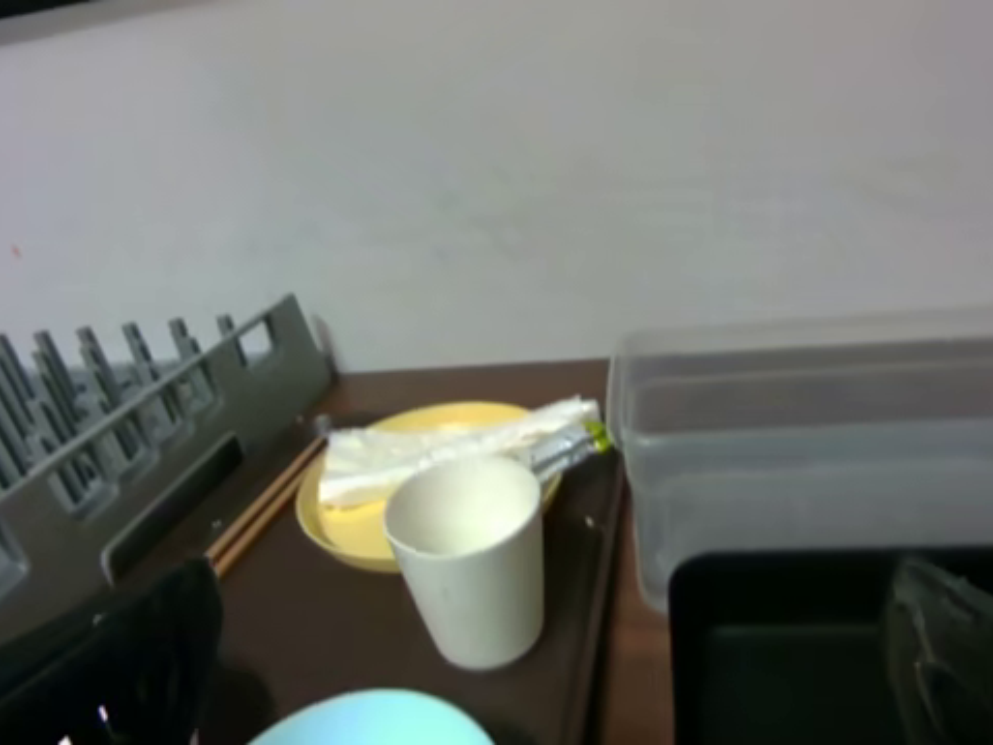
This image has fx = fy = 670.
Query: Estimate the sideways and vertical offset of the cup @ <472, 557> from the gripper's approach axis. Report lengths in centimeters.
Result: left by 3 cm, down by 12 cm
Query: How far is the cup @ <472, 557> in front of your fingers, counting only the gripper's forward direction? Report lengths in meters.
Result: about 0.15 m
